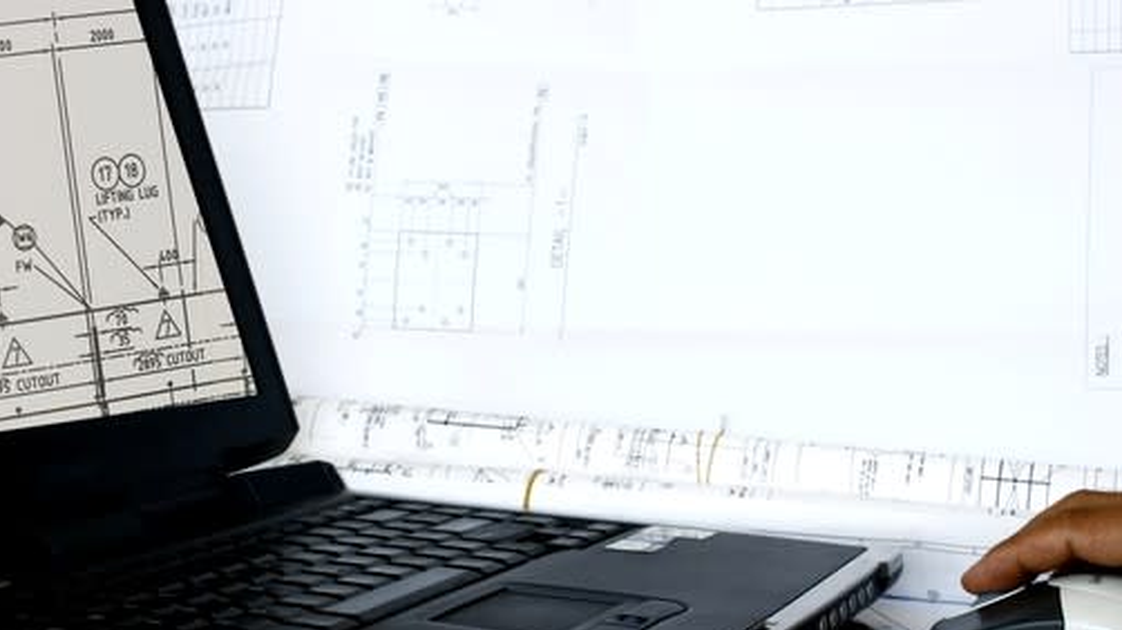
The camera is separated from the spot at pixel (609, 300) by 123.1 centimeters.
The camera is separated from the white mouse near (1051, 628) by 90.6 centimeters.
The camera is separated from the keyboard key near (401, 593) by 88.7 centimeters.
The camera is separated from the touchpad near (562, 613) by 88.1 centimeters.
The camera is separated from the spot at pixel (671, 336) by 121.9 centimeters.
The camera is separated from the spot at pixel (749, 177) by 121.3 centimeters.
